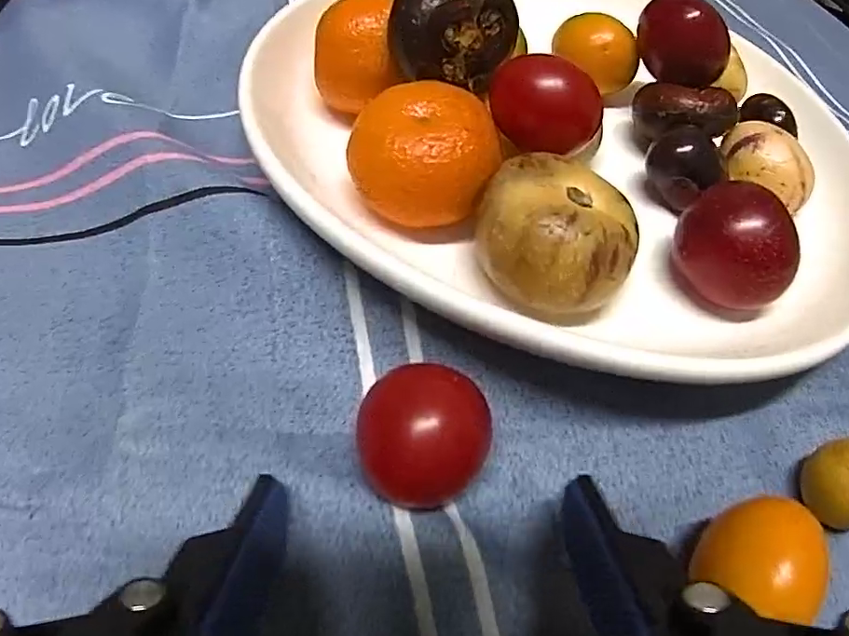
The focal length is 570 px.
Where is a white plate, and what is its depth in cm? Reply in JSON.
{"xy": [833, 325], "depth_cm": 13.5}
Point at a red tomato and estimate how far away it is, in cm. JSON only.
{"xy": [423, 434], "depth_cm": 11.5}
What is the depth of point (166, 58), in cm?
23.3
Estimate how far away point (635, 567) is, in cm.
8.3
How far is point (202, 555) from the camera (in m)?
0.084
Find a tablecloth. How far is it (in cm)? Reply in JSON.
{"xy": [4, 399], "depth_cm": 13.0}
